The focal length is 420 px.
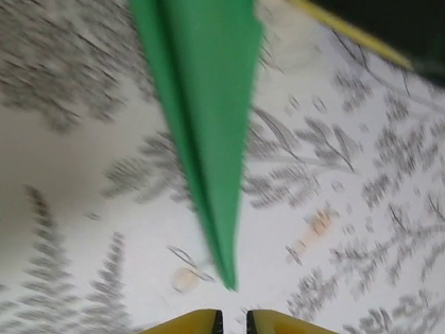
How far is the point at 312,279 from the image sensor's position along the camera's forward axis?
0.177 metres

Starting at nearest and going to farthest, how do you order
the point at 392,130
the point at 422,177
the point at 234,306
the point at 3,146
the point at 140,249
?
the point at 3,146, the point at 140,249, the point at 234,306, the point at 392,130, the point at 422,177

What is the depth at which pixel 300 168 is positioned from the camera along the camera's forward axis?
16.0 cm

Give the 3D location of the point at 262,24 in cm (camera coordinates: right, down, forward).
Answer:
(1.3, -4.7, 13.7)

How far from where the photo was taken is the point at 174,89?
4.84 inches

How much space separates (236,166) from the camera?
0.141 metres

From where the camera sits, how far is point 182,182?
5.21 inches

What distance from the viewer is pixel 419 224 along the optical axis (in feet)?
0.707

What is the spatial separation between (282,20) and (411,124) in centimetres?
9.1

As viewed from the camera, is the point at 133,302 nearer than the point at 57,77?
No

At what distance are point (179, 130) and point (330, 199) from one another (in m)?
0.079

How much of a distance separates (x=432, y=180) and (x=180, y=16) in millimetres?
163

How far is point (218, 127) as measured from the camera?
133 millimetres

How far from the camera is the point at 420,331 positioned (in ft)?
0.791

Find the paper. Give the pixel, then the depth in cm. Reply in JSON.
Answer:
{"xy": [203, 79], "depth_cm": 12.6}

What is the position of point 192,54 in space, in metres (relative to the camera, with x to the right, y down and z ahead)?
(-0.009, -0.033, 0.122)

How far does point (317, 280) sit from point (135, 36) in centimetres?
12.5

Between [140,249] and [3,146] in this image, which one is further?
[140,249]
